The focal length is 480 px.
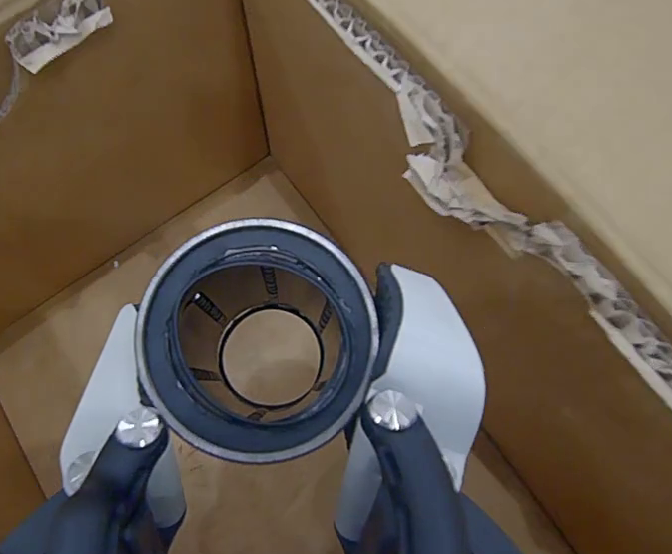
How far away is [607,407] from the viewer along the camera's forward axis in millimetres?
138

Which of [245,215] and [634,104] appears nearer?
[634,104]

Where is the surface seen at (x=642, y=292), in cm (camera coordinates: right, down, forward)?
(6.9, 0.4, 11.2)

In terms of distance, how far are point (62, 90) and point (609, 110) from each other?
0.575 feet

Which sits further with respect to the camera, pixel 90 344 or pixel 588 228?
pixel 90 344

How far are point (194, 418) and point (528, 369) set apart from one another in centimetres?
12.1

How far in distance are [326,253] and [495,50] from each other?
0.072 metres

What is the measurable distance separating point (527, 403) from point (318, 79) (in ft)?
0.473

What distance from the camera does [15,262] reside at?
0.220 metres

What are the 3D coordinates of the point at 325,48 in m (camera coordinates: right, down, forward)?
(-0.004, -0.074, 0.157)

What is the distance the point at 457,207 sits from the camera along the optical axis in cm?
13.7

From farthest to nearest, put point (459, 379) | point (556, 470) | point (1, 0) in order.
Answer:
point (556, 470) → point (1, 0) → point (459, 379)

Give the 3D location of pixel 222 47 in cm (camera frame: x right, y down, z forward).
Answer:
(-4.9, -9.8, 20.4)

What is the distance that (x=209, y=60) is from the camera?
0.671 feet

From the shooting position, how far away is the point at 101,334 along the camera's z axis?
260mm

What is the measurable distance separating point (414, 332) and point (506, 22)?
87 mm

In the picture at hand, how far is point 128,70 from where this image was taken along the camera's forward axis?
18.1 centimetres

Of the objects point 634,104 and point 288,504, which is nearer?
point 634,104

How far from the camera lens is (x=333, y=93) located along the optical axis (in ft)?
0.567

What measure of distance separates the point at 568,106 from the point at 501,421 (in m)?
0.147

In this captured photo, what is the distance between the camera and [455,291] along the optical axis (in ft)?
0.603

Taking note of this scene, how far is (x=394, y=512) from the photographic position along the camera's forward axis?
7.4cm

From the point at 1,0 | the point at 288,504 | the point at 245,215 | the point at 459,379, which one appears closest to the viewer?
the point at 459,379
